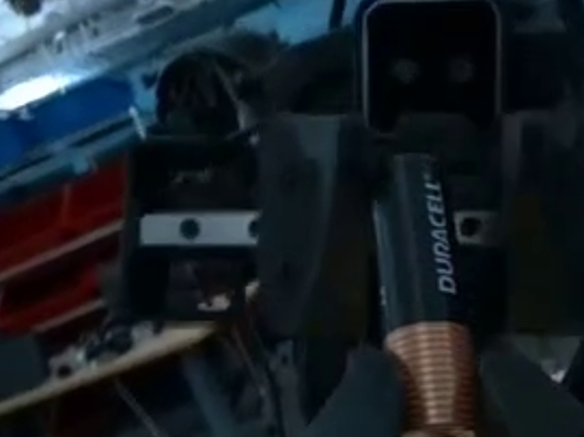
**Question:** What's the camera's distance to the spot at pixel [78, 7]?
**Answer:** 4.2 m, roughly.

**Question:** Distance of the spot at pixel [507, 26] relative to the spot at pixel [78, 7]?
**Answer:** 4.3 m or so.

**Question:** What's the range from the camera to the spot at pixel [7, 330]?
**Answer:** 3.6 m.

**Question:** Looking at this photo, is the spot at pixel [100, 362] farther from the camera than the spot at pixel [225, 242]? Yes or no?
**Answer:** Yes

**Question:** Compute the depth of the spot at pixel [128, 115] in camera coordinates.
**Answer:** It's 3.7 m away.

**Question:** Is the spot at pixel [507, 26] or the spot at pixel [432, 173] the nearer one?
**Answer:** The spot at pixel [432, 173] is closer to the camera.

